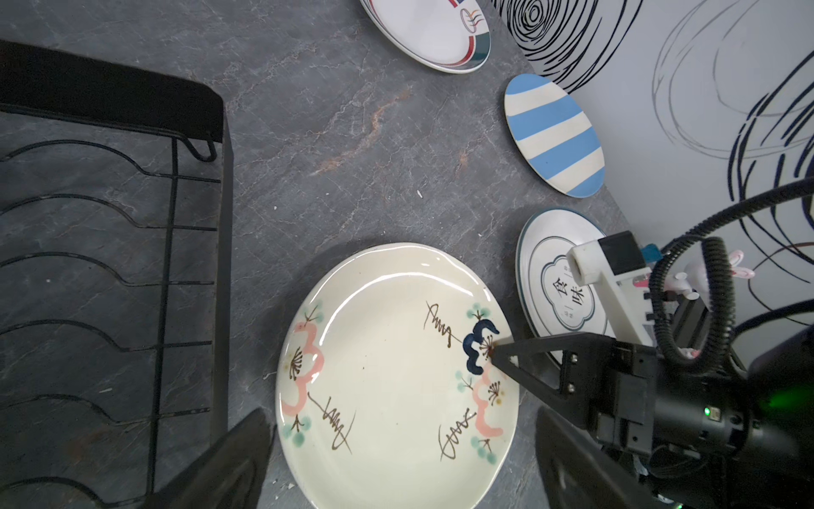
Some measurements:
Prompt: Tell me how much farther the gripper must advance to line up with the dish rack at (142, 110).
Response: 141 mm from the fingertips.

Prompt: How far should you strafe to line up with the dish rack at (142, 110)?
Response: Approximately 163 mm left.

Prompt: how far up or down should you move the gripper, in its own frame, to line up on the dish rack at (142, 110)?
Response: The gripper should go 85 mm up.

